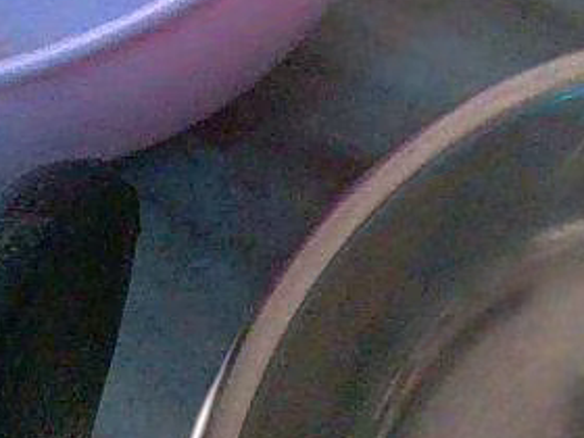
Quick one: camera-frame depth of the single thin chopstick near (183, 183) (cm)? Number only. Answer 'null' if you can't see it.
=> null
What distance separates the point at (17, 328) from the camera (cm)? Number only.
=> 6.9
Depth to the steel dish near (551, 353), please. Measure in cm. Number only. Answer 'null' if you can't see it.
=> 12.5
